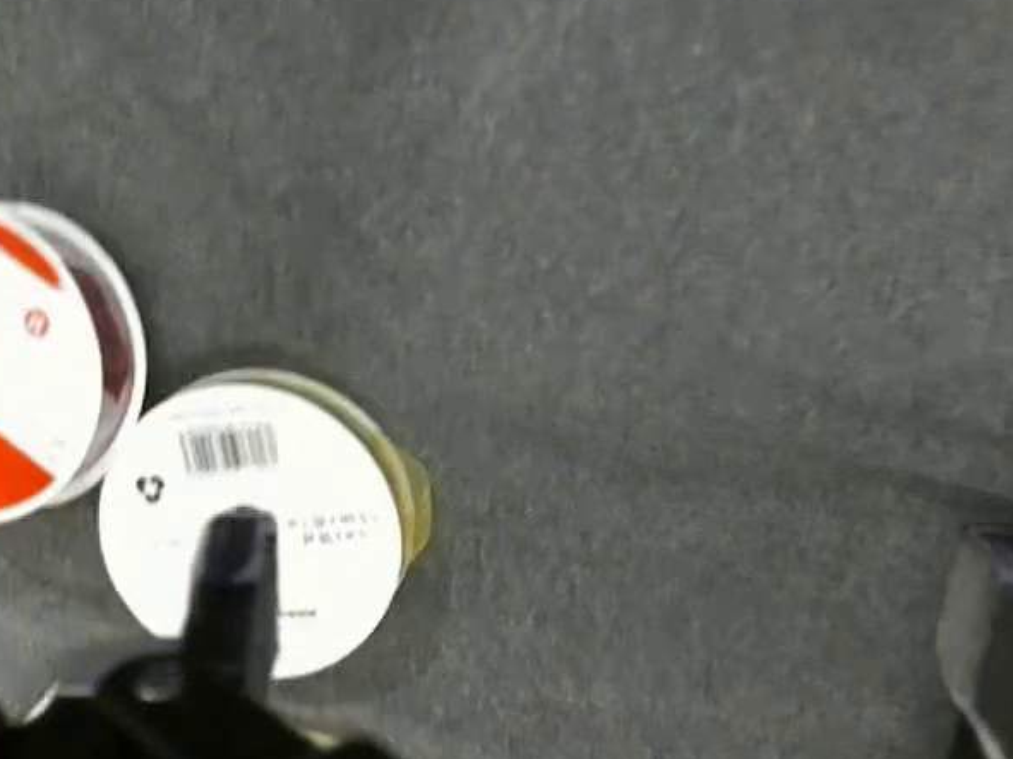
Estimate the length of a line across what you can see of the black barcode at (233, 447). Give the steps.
Actual span ≈ 3.0 cm
Edge pixels: (183, 454), (277, 442)
Span in the image = √((277 - 183)² + (454 - 442)²) = 95 px
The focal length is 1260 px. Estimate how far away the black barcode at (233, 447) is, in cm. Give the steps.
Distance from the camera = focal length · actual span / span in the image = 1260 · 3.0 / 95 = 39.8 cm
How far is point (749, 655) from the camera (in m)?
0.406
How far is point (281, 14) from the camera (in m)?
0.373
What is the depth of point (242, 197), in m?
0.390
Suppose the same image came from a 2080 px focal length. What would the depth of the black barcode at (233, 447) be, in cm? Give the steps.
Distance from the camera = focal length · actual span / span in the image = 2080 · 3.0 / 95 = 65.7 cm
